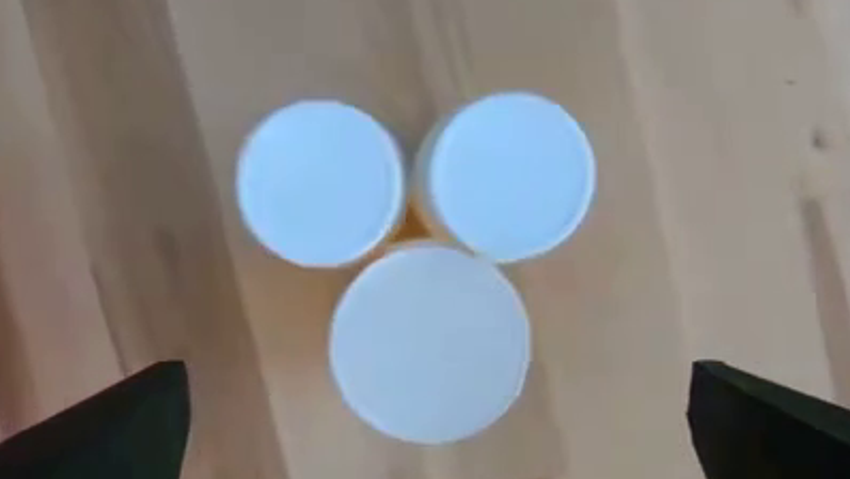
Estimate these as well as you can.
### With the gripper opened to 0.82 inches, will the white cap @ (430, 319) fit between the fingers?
Nope.

